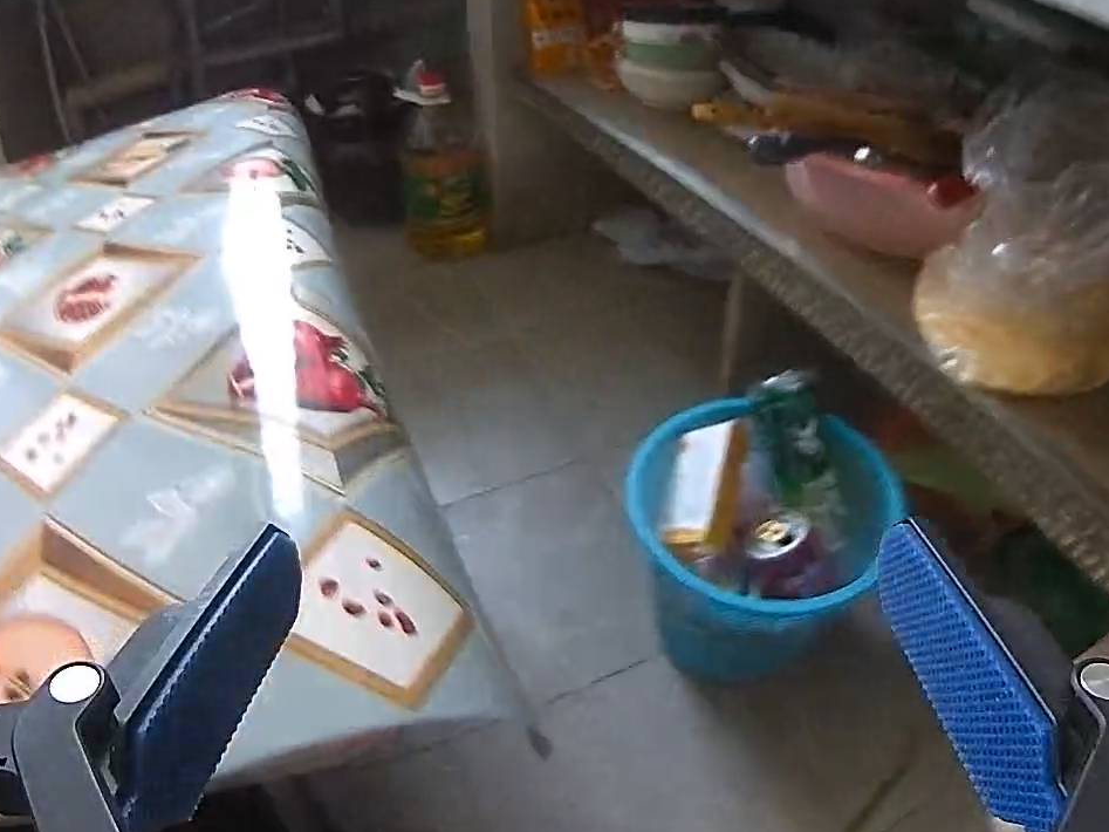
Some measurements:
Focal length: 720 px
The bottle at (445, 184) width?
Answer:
14.6 cm
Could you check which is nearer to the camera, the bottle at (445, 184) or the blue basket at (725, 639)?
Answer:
the blue basket
